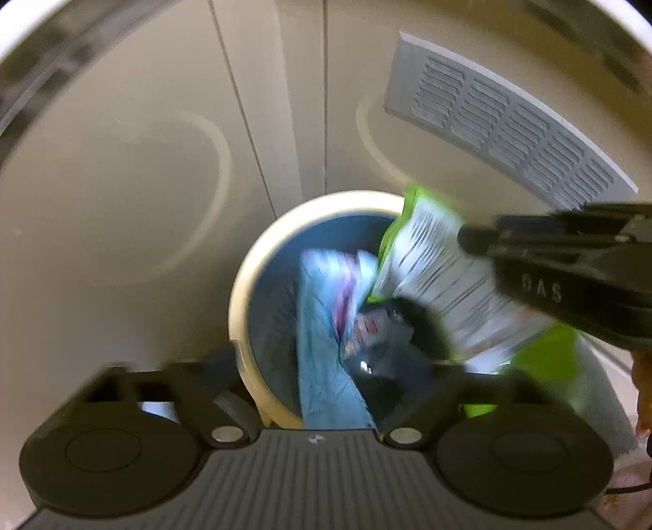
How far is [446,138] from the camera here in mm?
240

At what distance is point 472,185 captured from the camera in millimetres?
273

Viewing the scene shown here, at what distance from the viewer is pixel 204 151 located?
0.693 feet

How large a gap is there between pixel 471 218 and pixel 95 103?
359 millimetres

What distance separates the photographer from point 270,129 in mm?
278

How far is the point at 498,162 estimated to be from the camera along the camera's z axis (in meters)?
0.228

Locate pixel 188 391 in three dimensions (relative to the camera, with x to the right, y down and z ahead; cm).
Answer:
(-3.7, 3.3, 7.6)

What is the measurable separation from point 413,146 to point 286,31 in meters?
0.165

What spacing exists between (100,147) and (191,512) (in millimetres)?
172

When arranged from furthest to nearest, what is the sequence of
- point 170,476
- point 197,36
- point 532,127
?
1. point 532,127
2. point 197,36
3. point 170,476

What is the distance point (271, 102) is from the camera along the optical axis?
25.2 cm

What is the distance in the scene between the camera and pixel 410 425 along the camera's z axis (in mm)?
64

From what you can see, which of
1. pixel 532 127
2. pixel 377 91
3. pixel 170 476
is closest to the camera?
pixel 170 476

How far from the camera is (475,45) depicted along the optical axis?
14.2cm

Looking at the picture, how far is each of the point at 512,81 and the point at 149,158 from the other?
0.256m

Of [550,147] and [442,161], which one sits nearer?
[550,147]

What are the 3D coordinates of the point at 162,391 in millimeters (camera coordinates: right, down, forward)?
(-46, 34, 77)

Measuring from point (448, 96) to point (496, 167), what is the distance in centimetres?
8.5

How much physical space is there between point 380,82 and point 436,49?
6.5 cm

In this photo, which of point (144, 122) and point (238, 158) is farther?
point (238, 158)

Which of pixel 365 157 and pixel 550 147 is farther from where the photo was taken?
pixel 365 157

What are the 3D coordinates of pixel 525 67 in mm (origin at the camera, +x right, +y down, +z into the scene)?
(142, -142, 133)

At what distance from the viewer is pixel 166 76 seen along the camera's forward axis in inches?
5.40
